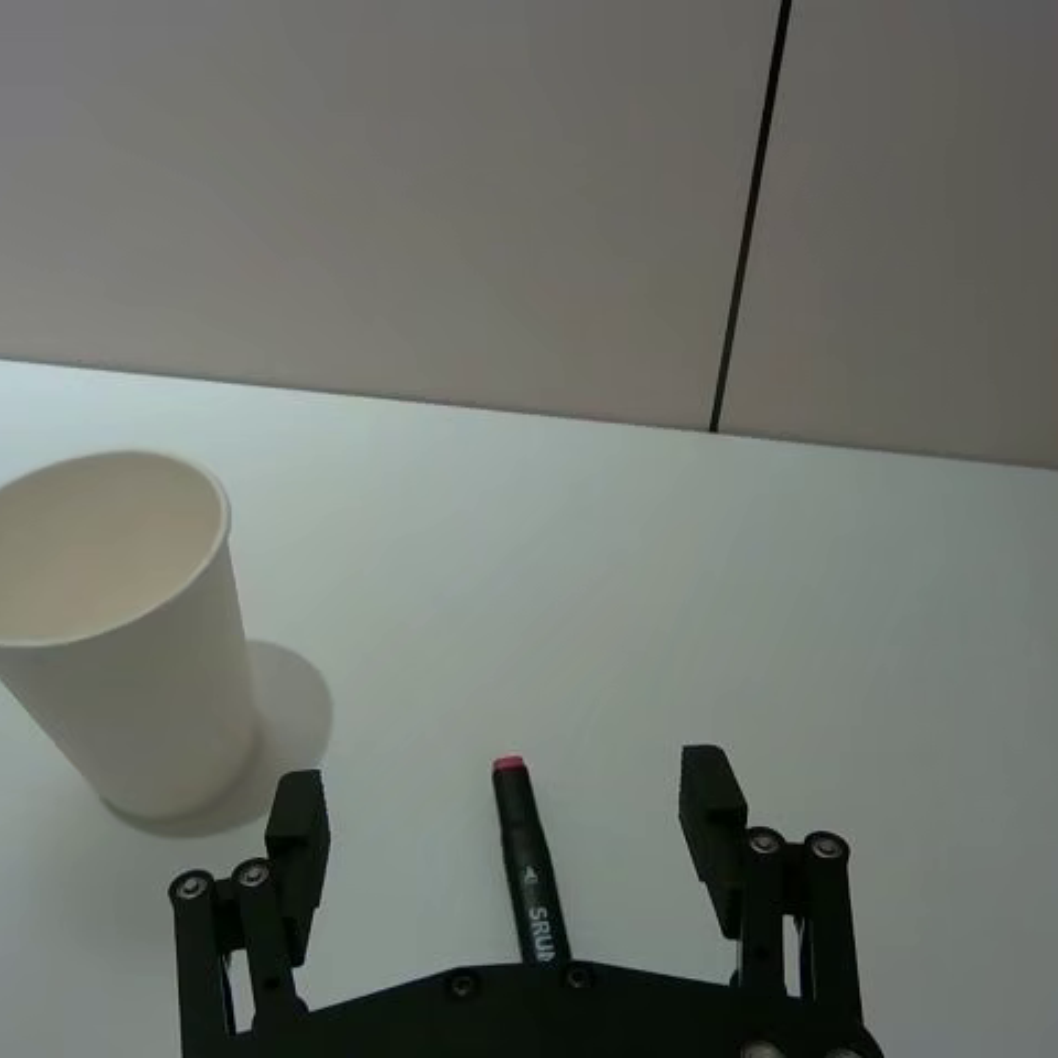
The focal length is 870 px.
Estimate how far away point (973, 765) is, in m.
0.322
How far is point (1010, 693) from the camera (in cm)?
34.6
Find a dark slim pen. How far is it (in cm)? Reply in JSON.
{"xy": [543, 942], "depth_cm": 26.3}
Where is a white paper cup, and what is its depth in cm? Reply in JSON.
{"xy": [87, 583], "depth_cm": 29.9}
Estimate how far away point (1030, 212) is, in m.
0.366
